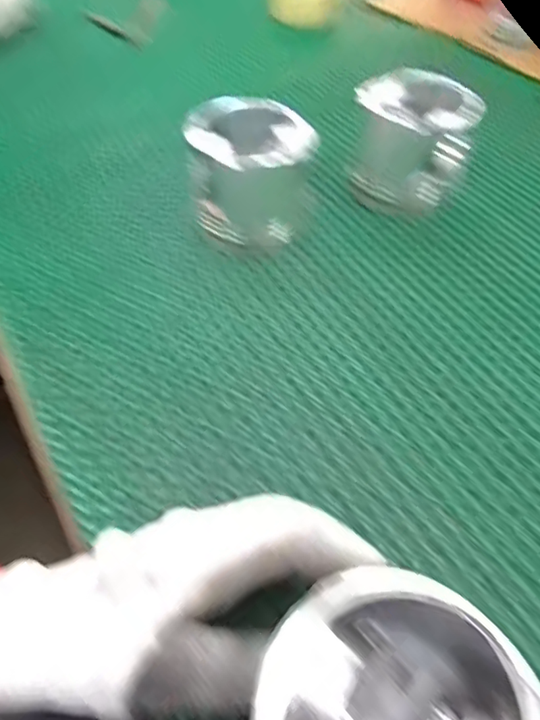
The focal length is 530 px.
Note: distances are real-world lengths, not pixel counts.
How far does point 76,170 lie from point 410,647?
1.591 ft

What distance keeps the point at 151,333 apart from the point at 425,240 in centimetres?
24.9

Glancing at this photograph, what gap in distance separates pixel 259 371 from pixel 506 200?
0.959ft

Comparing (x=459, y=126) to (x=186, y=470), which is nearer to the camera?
(x=186, y=470)

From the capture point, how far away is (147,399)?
352mm

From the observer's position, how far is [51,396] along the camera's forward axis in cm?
35.2

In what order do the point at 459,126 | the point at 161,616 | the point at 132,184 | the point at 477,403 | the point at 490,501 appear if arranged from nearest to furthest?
the point at 161,616
the point at 490,501
the point at 477,403
the point at 459,126
the point at 132,184

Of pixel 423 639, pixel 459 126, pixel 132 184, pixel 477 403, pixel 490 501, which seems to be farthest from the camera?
pixel 132 184

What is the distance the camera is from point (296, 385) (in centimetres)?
36.1

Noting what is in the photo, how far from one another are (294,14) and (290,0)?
0.059 feet

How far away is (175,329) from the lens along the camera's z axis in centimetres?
39.0

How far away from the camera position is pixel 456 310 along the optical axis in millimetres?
409

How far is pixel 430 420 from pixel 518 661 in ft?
0.580

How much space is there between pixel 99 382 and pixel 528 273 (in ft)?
1.142

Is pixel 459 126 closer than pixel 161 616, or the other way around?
pixel 161 616

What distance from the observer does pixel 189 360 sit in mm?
373

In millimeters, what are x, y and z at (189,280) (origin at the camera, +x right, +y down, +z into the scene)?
(-64, -64, 419)

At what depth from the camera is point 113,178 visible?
0.504 metres

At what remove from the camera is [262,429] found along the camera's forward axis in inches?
13.31

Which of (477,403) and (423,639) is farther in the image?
(477,403)

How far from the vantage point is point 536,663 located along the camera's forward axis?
25.1 cm

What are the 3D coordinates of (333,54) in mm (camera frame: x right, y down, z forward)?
(94, -452, 781)

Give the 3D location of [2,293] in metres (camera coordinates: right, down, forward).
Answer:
(-0.207, -0.051, 0.409)
